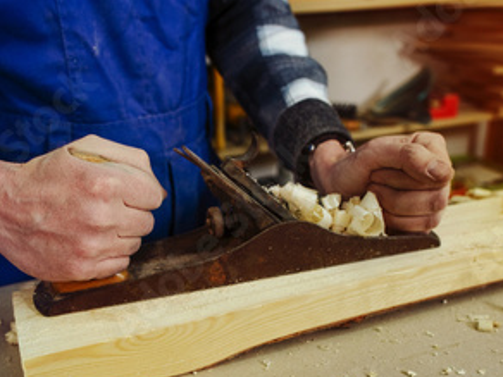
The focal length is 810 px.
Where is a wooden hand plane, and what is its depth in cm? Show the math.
Position in the image: (224, 248)
Opposite edges: (35, 290), (434, 234)
Apparent size = √((434 − 35)² + (290 − 234)²) = 403 px
Actual size ≈ 34.0 cm
Depth = focal length × actual size / apparent size = 810 × 34.0 / 403 = 68.3 cm
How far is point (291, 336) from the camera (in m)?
0.694
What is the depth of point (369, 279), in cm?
69.7
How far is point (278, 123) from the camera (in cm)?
86.5
